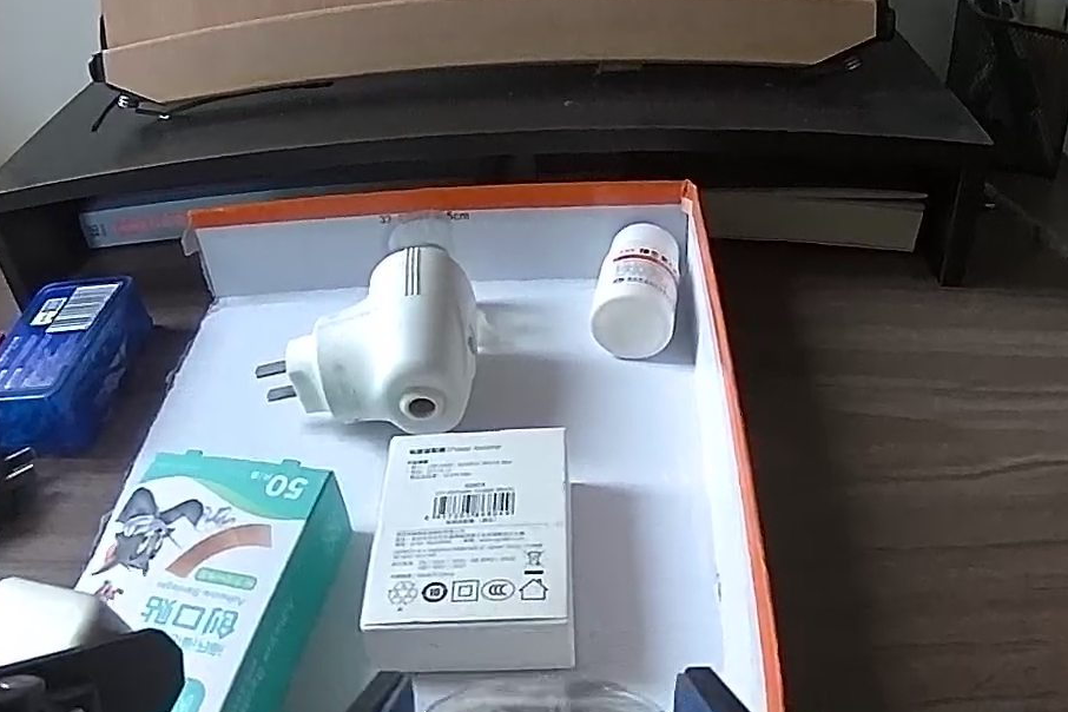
Q: Choose down or up: on screen, which way is the orange-rimmed box at (666, 534) from the small white bottle?
A) down B) up
A: A)
Q: Is the small white bottle too wide to grasp if the fingers open to 2 cm?
A) No B) Yes
A: B)
